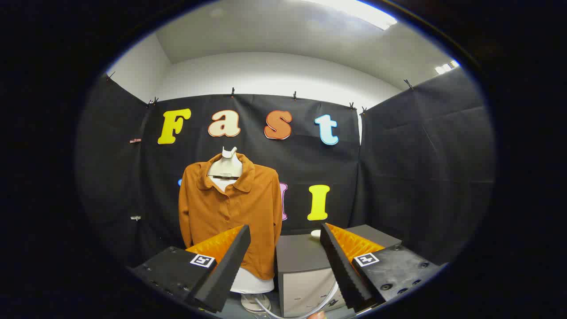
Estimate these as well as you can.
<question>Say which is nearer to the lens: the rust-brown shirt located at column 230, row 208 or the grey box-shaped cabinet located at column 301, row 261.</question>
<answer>The grey box-shaped cabinet.</answer>
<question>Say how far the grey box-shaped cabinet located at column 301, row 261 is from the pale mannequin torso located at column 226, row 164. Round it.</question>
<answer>51 centimetres.</answer>
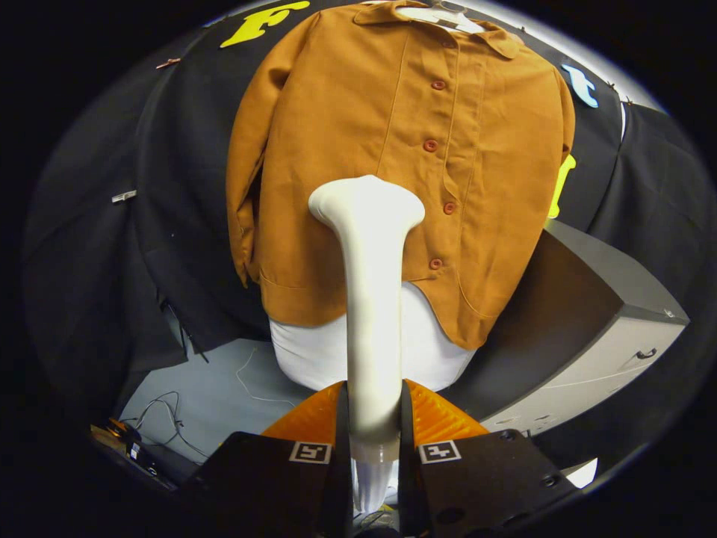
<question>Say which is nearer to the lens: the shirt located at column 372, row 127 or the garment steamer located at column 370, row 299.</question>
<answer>The garment steamer.</answer>
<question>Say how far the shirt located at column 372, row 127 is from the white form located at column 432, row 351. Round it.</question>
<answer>35 centimetres.</answer>
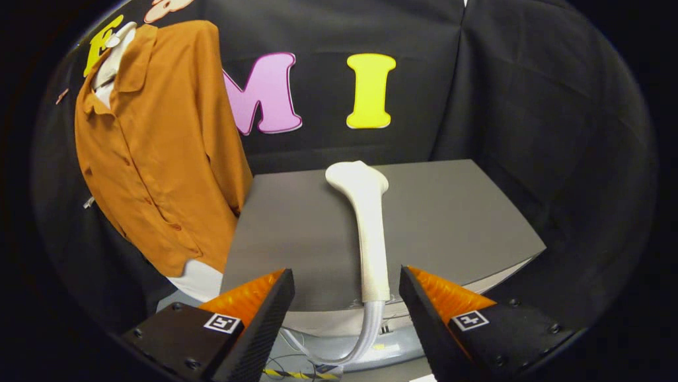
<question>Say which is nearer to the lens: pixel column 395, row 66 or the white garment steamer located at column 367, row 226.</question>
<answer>The white garment steamer located at column 367, row 226.</answer>
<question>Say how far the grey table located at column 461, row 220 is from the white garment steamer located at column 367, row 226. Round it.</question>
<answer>16 centimetres.</answer>
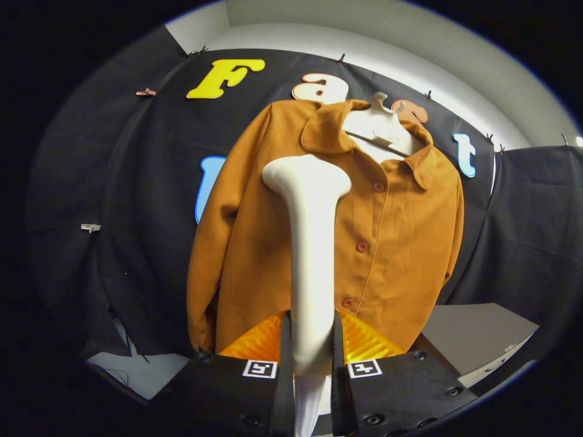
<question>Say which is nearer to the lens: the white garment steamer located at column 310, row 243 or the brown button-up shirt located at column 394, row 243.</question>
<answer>The white garment steamer.</answer>
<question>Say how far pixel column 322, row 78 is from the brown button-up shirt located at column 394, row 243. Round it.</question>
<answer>82 centimetres.</answer>
